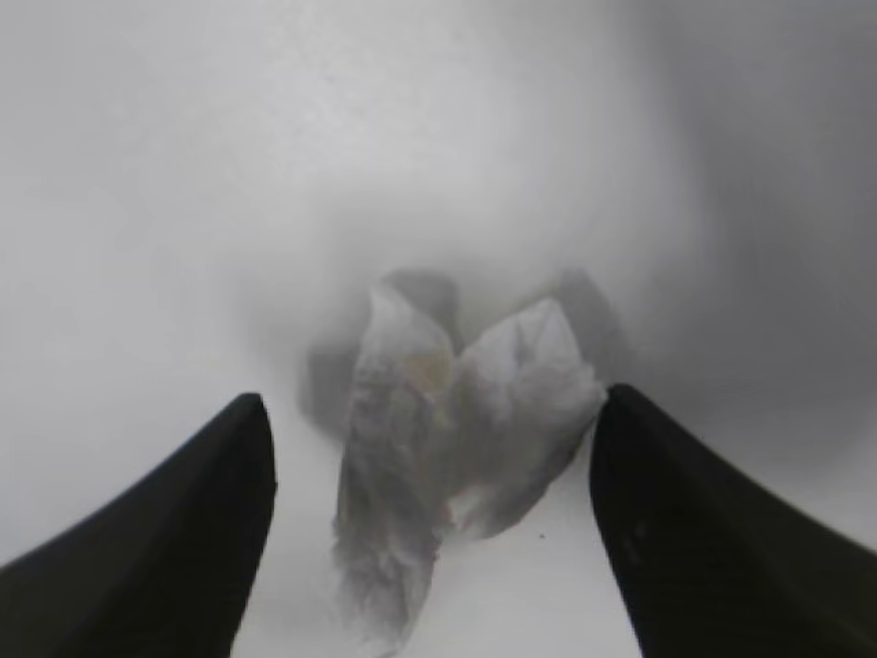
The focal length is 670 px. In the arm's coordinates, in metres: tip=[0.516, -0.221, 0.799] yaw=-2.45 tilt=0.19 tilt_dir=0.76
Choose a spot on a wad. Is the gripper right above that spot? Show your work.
Wad: pixel (451, 439)
Where the gripper would land: (435, 445)
Offset right in the image ≈ 0.003 m
Offset up in the image ≈ 0.001 m
Image right, in the arm's axes = (cos(yaw), sin(yaw)) = (cos(-2.45), sin(-2.45)) = (-0.770, -0.638)
Image up, in the arm's axes = (-sin(yaw), cos(yaw)) = (0.638, -0.770)
Move = offset right × image right + offset up × image up = 0.003 × (-0.770, -0.638) + 0.001 × (0.638, -0.770) = (-0.002, -0.003) m
Goal = tip + move = (0.516, -0.221) + (-0.002, -0.003) = (0.514, -0.224) m
Distance to move = √((-0.002)² + (-0.003)²) = 0.004 m
Lined up (within 0.02 m)? 0.004 < 0.02, so yes
